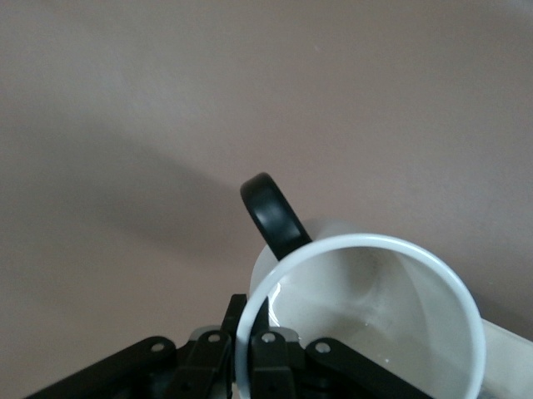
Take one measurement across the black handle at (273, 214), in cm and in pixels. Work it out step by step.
Real size ≈ 1.6 cm
Endpoints: (257, 225), (289, 204)
Apparent size = √((289 - 257)² + (225 - 204)²) = 38 px
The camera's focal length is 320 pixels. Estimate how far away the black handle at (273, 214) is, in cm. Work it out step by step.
Depth = focal length × real size / apparent size = 320 × 1.6 / 38 = 13.5 cm
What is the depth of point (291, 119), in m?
0.371
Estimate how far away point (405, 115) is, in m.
0.365
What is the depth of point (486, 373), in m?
0.336
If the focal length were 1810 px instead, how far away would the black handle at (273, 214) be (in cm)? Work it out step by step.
Depth = focal length × real size / apparent size = 1810 × 1.6 / 38 = 76.2 cm
